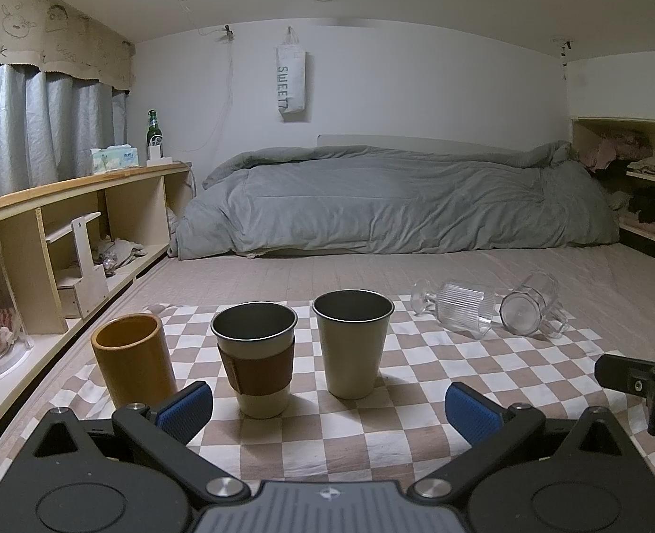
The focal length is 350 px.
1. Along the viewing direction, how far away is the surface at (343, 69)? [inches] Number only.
54.5
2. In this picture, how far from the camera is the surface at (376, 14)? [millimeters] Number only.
1251
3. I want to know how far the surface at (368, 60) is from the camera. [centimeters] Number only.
137.7
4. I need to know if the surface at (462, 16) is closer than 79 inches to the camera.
yep
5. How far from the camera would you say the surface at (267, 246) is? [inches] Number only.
44.3
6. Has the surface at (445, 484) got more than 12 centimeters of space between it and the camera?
nope
